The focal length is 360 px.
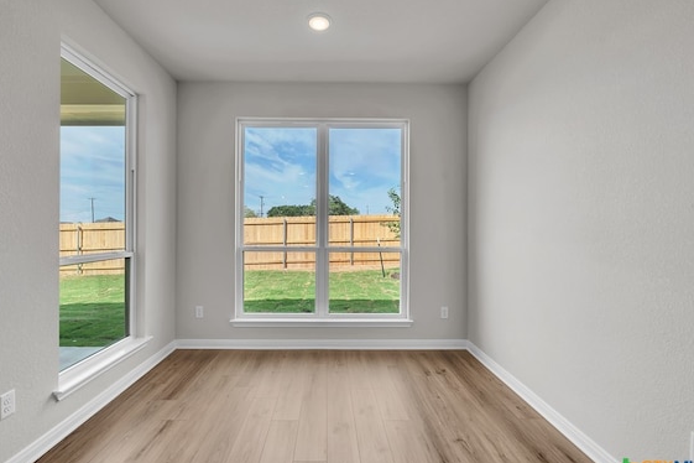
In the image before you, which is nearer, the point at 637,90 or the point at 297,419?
the point at 637,90

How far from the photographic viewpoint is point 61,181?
2064mm

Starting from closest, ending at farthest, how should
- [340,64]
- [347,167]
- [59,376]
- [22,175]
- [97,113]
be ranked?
1. [22,175]
2. [59,376]
3. [97,113]
4. [340,64]
5. [347,167]

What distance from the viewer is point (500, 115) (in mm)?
2979

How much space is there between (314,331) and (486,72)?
2839 millimetres

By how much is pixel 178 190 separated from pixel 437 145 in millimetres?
2598

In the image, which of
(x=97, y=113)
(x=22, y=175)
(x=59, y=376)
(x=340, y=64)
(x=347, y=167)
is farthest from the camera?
(x=347, y=167)

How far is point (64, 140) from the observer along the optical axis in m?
2.10

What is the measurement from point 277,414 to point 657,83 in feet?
8.56

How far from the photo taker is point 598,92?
1.95 meters

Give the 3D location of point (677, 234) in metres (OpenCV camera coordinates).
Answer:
(1.32, 0.01, 1.53)

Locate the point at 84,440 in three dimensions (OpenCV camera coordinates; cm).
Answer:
(-147, 116, 195)

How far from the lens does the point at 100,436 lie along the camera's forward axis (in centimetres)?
199

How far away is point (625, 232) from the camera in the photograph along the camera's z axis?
1.78 meters

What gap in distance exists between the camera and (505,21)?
2535 mm

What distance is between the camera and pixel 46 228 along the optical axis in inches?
73.1

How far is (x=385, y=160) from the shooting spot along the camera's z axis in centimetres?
371

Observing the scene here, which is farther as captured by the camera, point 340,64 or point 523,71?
point 340,64

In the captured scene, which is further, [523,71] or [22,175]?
[523,71]

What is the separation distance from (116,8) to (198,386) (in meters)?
2.68

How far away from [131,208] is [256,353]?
171cm

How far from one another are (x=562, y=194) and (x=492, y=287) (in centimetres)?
114

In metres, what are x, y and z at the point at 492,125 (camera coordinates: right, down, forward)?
(1.22, -0.89, 3.11)
